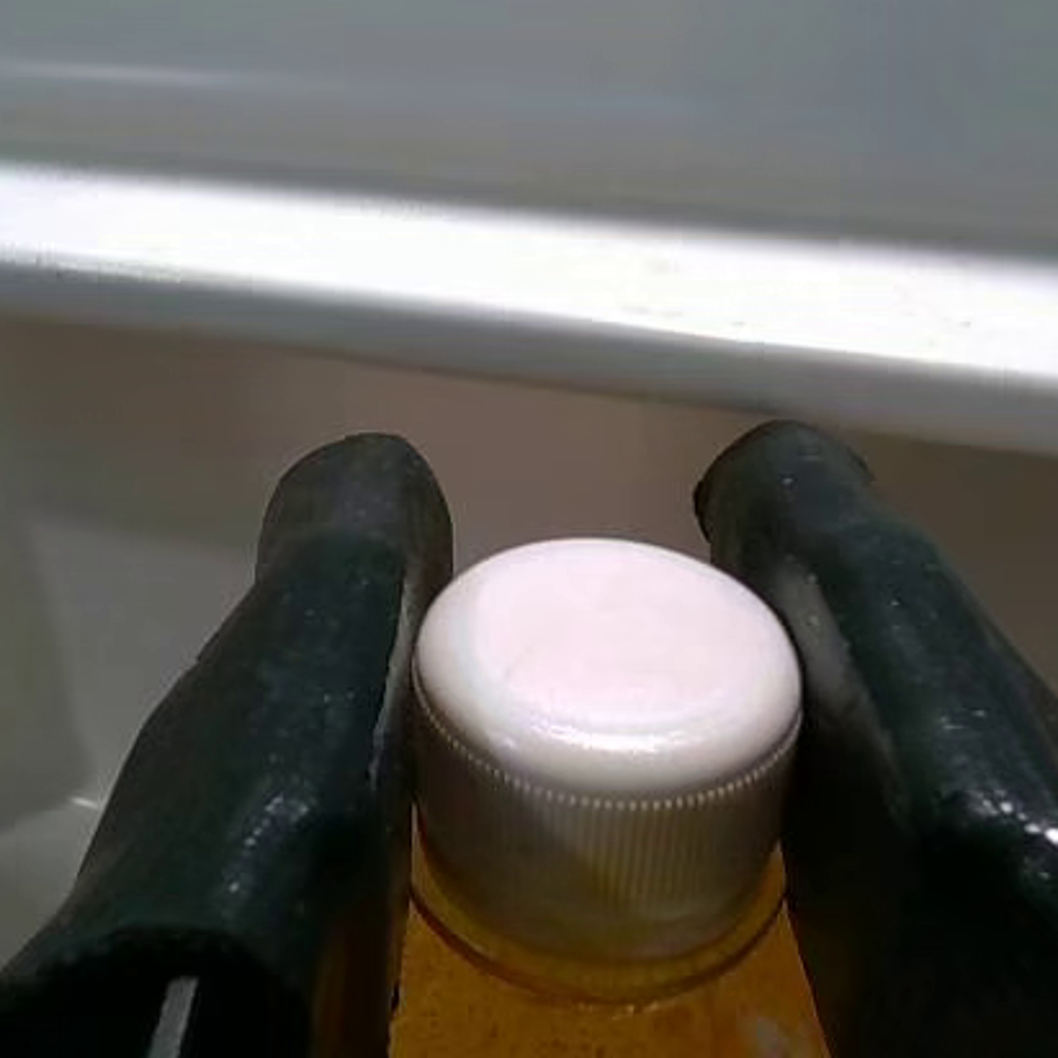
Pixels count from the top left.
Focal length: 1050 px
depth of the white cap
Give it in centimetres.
6.7 cm.
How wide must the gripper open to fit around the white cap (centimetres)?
2.4 cm.
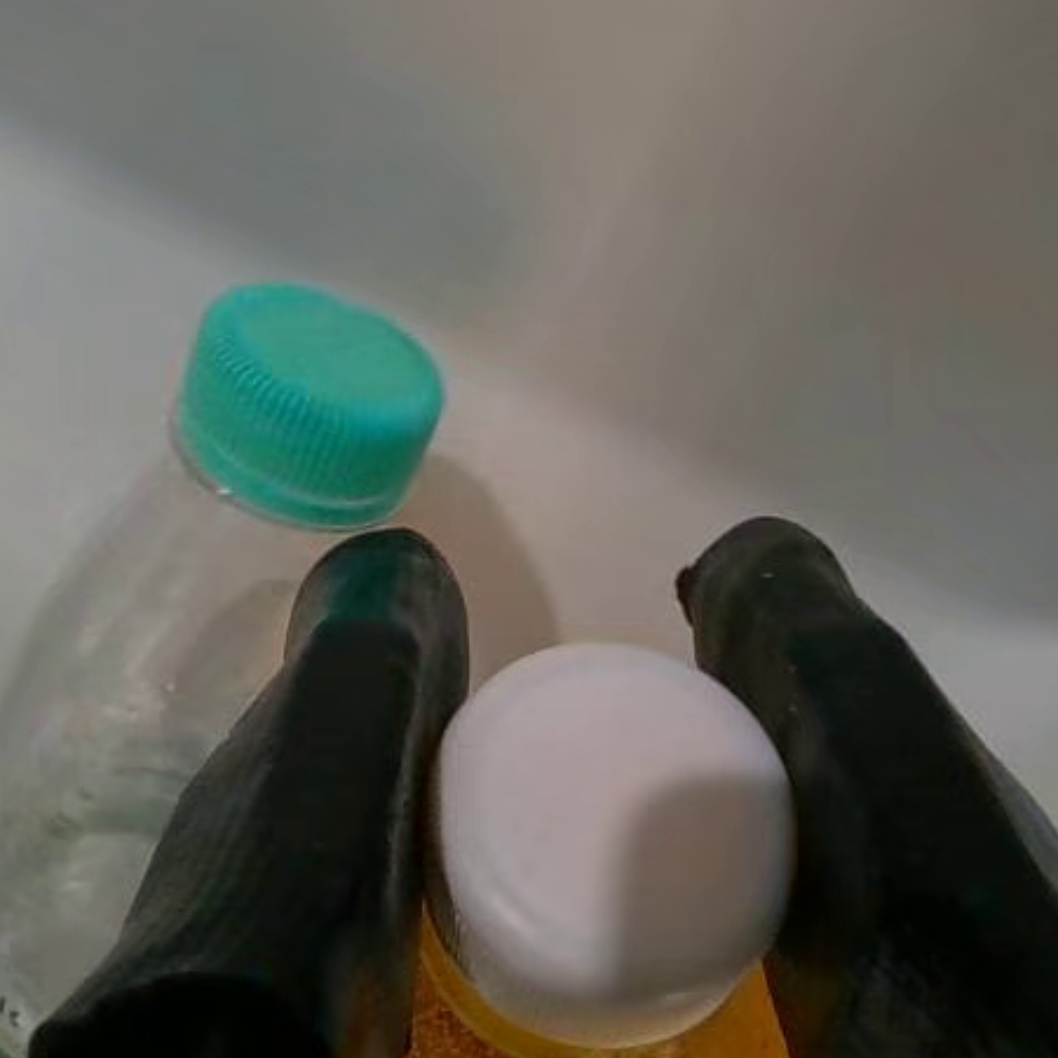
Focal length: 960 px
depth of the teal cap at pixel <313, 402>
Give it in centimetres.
10.1 cm.
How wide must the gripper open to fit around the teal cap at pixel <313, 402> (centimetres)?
2.7 cm.
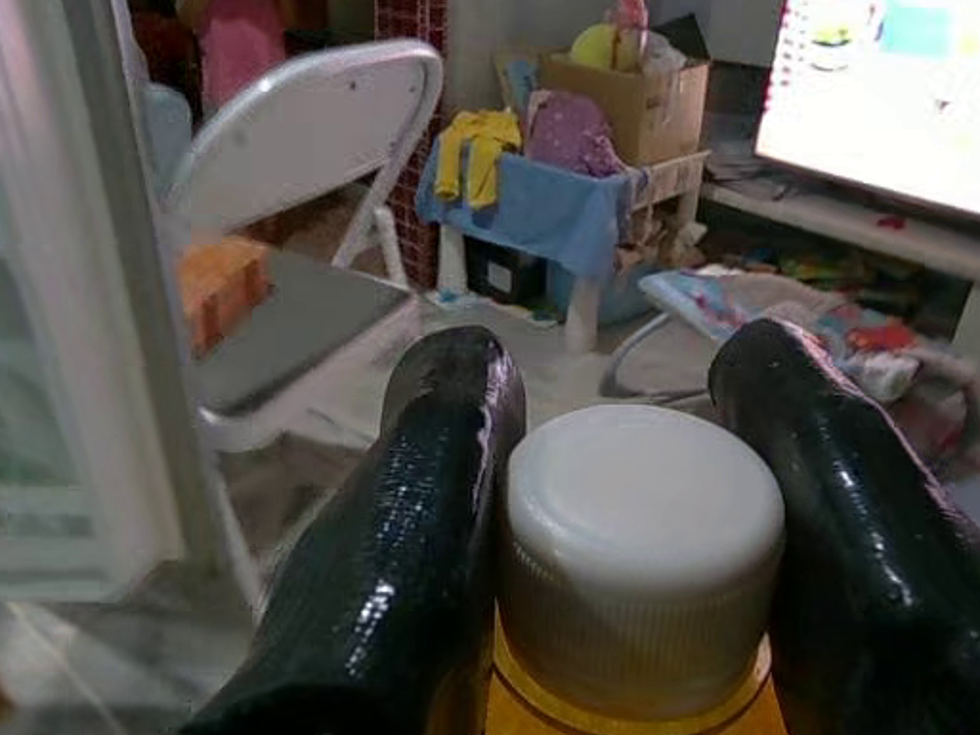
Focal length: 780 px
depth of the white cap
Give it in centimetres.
7.0 cm.
